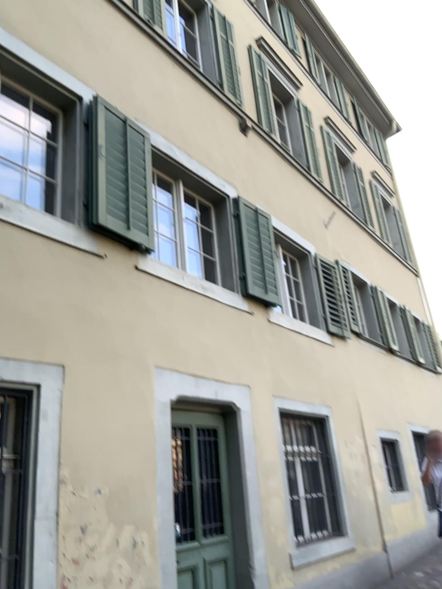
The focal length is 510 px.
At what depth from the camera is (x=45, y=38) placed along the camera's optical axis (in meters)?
4.27

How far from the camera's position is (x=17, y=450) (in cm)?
316

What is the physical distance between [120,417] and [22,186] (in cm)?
185

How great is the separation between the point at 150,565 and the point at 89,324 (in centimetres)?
171

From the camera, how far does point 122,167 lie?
14.3 ft

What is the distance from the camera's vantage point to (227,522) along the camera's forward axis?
461cm

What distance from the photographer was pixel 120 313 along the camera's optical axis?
13.0ft

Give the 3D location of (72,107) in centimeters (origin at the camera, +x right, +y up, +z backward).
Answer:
(-130, 163, -447)

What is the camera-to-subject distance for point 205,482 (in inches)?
179

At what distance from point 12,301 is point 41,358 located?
1.33 ft

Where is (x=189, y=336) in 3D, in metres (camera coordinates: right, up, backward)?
(-0.29, -0.38, -4.61)

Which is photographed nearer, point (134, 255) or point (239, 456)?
point (134, 255)

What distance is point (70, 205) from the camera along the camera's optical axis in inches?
158

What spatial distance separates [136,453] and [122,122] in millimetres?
2801

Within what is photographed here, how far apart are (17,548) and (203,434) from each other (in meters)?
2.01

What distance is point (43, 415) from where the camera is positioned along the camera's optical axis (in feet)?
10.4

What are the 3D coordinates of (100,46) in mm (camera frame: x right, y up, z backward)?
(-1092, 2260, -4648)

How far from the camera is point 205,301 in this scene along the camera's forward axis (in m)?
4.97

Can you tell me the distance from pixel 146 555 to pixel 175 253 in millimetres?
2531
